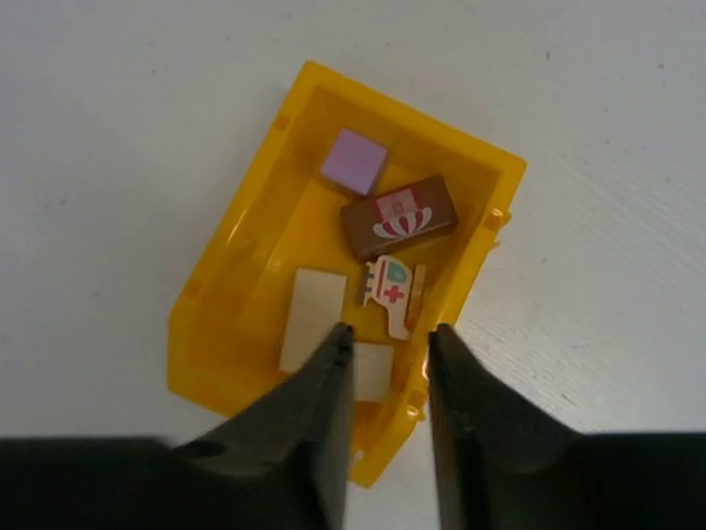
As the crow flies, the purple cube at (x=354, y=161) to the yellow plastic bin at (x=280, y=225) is 5.6cm.
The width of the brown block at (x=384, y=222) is 3.1cm.
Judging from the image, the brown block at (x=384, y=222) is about 6.0cm long.
